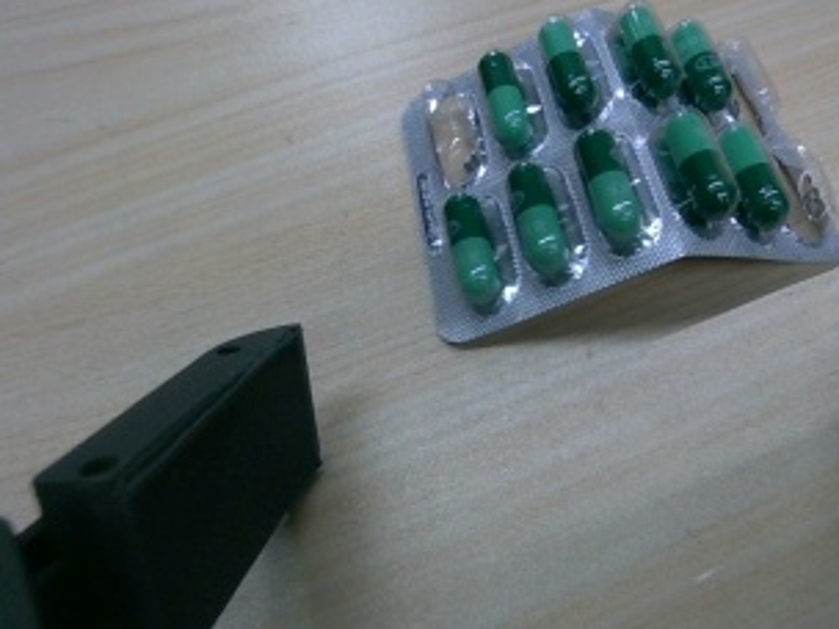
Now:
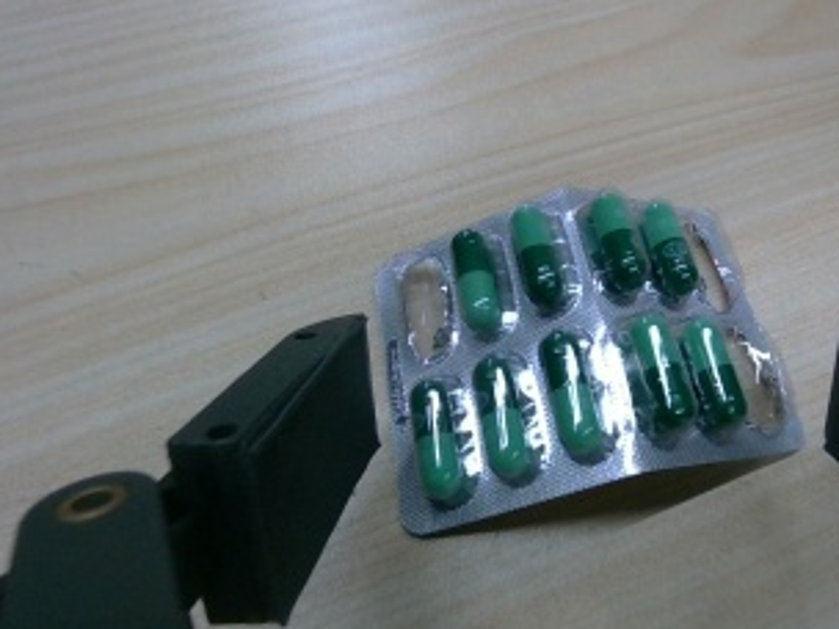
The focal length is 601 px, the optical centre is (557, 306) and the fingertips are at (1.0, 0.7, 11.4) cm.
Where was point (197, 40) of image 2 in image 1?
out of view
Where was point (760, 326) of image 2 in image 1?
[798, 151]
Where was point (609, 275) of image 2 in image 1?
[642, 84]
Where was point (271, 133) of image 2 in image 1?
out of view
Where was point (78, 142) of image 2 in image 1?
[97, 11]
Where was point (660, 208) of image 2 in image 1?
[691, 27]
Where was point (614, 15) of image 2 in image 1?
out of view
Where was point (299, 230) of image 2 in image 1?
[323, 82]
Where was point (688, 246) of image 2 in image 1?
[721, 63]
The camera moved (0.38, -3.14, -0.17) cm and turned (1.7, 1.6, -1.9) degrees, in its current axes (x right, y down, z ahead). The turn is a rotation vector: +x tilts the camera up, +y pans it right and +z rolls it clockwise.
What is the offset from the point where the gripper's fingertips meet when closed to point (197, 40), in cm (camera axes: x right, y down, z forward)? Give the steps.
Same point in image 1: out of view, so can't triangulate
Estimated depth ≈ 16.5 cm
Right of the camera ≈ -10.0 cm
Down from the camera ≈ -7.4 cm
From the fingertips = (right, down, depth) − fingertips = (-10.0, -7.4, 16.5) − (1.0, 0.7, 11.4) = (-11.0, -8.1, 5.1) cm
Between the fingers? no
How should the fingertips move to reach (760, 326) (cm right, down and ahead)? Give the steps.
Same point in image 1: (798, 151)
Lens distortion: small
Without the rotation = (798, 151) rotated by (-1.7, -1.6, 1.9) degrees = (782, 179)
Disparity in y = 179 − 326 = -147 px
Pixels from centre = 179 − 306 = -127 px
Depth = (focal length × move down − pixels from centre × move ahead) ÷ disparity = (601 × (-3.14) − (-127) × (-0.17)) ÷ (-147) = (-1887.14 − 21.59) ÷ (-147) = -1908.73 ÷ (-147) = 13.0 cm
Right of the camera = (x − centre x) × depth ÷ focal length = (760 − 557) × 13.0 ÷ 601 = 4.4 cm
Down from the camera = (y − centre y) × depth ÷ focal length = (326 − 306) × 13.0 ÷ 601 = 0.4 cm
From the fingertips = (right, down, depth) − fingertips = (4.4, 0.4, 13.0) − (1.0, 0.7, 11.4) = (3.4, -0.3, 1.6) cm
Between the fingers? no
